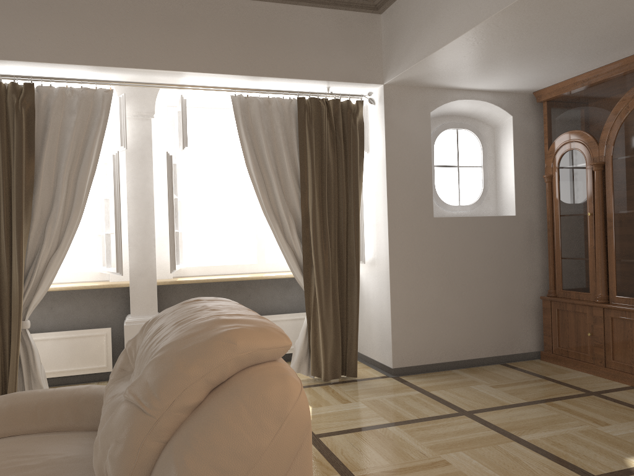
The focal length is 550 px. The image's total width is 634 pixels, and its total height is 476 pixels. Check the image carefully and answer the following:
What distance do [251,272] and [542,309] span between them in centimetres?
256

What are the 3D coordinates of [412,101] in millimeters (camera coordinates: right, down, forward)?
(769, -1093, 4415)

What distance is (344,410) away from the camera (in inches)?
138

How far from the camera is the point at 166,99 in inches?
180

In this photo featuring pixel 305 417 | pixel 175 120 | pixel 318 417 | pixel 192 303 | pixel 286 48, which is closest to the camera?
pixel 305 417

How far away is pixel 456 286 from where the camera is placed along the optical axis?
4.53 meters

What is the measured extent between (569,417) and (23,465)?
290 centimetres

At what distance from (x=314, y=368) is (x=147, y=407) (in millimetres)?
3021

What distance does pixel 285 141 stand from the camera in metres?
4.24

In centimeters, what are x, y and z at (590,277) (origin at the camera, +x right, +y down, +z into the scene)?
(212, 31, 425)

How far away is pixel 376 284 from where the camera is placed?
4.58 m

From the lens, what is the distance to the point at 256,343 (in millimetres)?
1379

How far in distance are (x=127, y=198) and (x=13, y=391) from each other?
1547 millimetres

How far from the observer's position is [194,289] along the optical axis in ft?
15.5

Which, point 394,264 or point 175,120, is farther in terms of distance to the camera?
point 175,120

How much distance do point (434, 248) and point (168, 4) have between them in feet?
8.87

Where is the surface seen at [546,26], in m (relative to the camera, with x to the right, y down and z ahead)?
(1.34, -1.23, 3.20)

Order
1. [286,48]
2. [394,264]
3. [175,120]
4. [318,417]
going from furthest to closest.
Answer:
[175,120]
[394,264]
[286,48]
[318,417]

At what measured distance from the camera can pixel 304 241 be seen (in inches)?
166

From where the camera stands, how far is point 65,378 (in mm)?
4398

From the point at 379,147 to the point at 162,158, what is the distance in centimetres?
183

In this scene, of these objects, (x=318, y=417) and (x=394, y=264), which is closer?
(x=318, y=417)

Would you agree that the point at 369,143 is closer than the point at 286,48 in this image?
No
